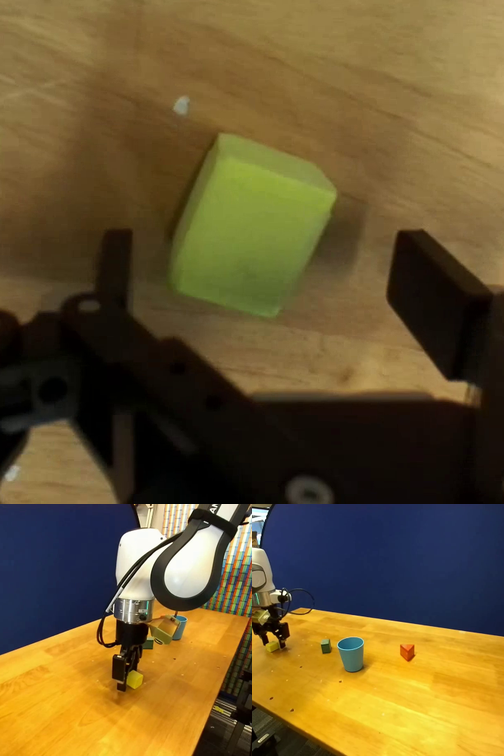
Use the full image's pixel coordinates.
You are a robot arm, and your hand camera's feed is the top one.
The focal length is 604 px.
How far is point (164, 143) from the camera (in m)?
0.154
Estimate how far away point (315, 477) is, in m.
0.070
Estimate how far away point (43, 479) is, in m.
0.190
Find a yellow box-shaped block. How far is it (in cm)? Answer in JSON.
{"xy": [251, 232], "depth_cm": 14.6}
